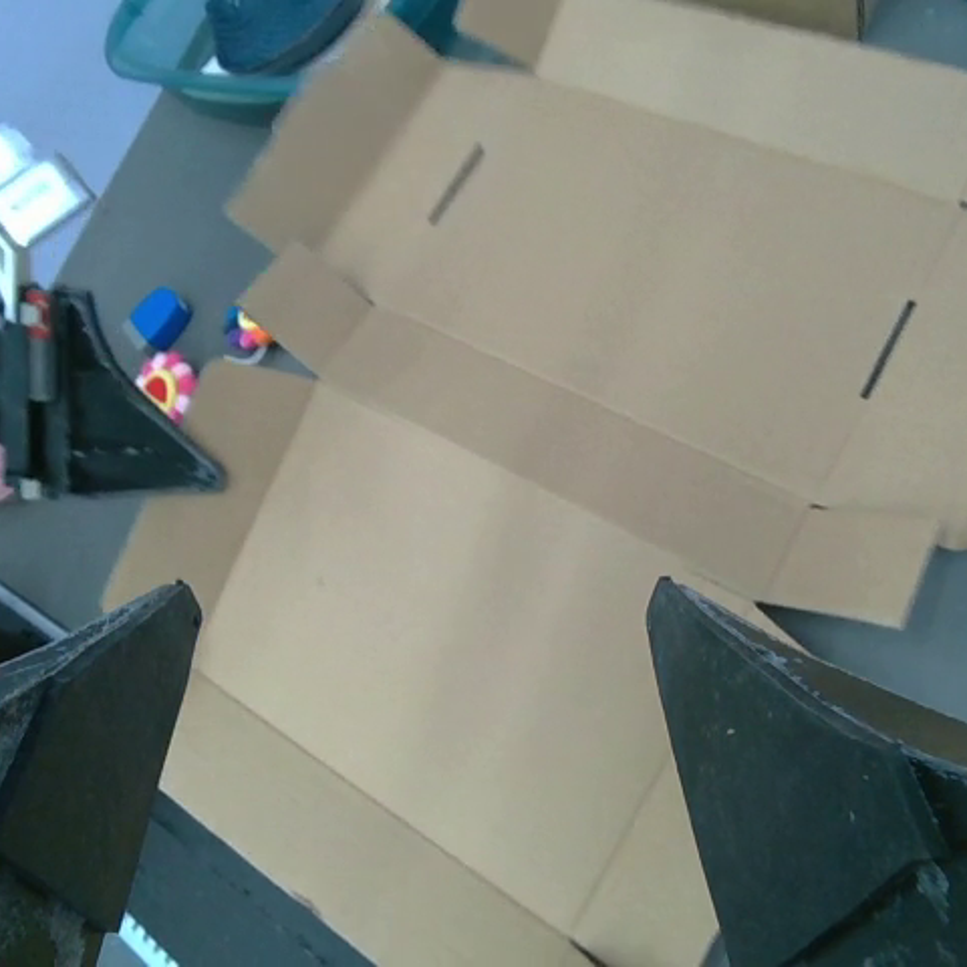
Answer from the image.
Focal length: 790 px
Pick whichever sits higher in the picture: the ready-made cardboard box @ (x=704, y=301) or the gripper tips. The ready-made cardboard box @ (x=704, y=301).
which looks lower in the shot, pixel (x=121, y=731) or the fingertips Pixel (x=121, y=731).
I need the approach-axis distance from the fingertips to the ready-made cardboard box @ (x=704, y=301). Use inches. 11.4 inches.
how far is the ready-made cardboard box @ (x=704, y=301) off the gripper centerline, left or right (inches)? Right: 6.1 inches.
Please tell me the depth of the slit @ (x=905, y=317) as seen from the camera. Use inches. 15.6 inches.
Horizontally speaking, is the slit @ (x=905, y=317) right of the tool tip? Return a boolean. True
